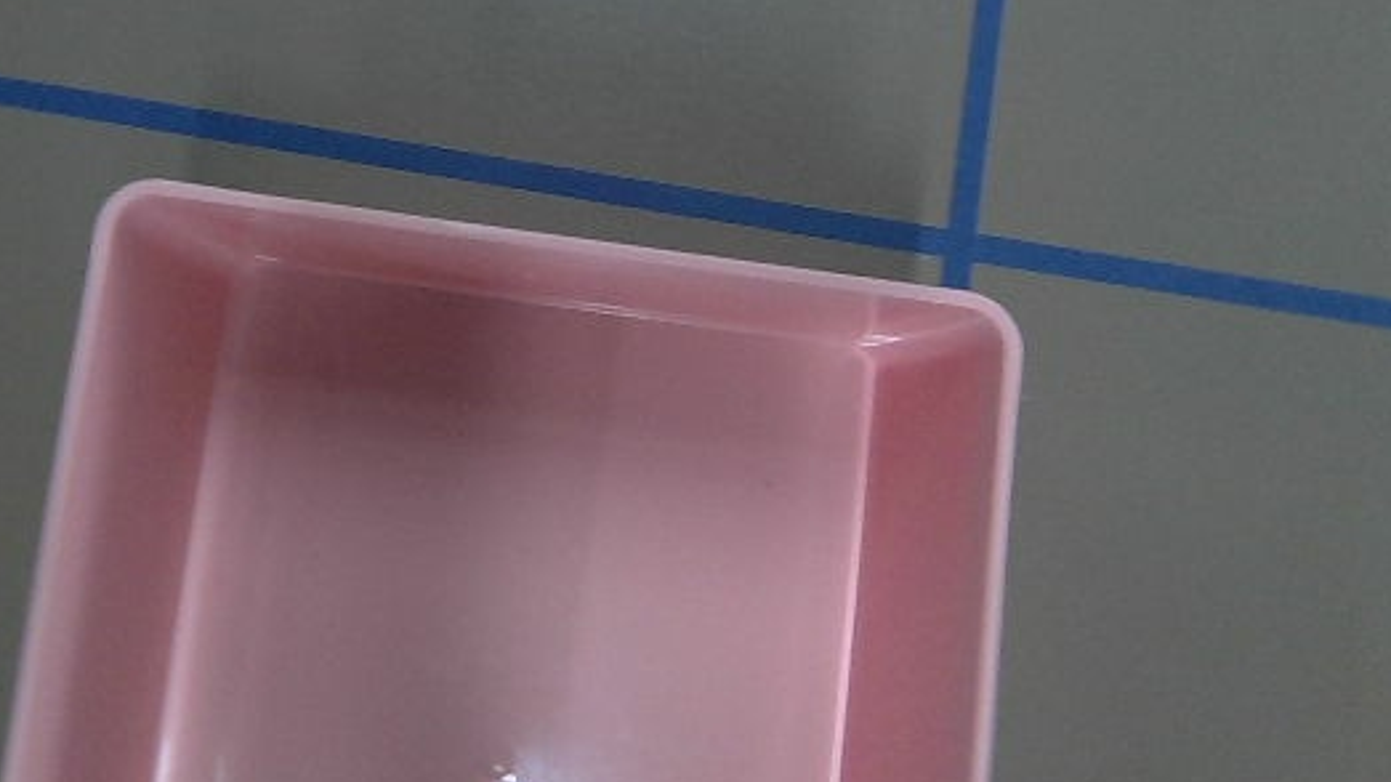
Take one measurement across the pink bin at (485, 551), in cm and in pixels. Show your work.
Physical size ~ 24.6 cm
Opposite edges: (46, 530), (998, 604)
Size in pixels = sqrt((998 - 46)**2 + (604 - 530)**2) = 955 px
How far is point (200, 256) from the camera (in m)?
0.40
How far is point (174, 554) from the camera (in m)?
0.40
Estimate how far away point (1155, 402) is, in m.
0.42
